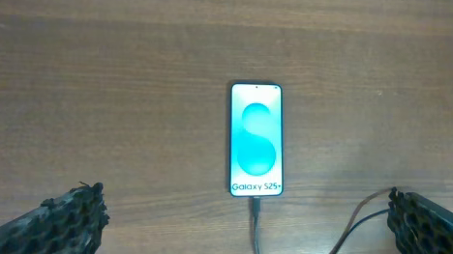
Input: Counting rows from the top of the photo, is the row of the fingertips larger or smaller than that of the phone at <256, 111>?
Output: The row number is larger for the fingertips.
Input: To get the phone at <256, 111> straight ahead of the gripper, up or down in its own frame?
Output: Move down.
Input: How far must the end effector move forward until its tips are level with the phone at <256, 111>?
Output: 325mm more.
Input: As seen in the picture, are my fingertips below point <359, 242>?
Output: No.
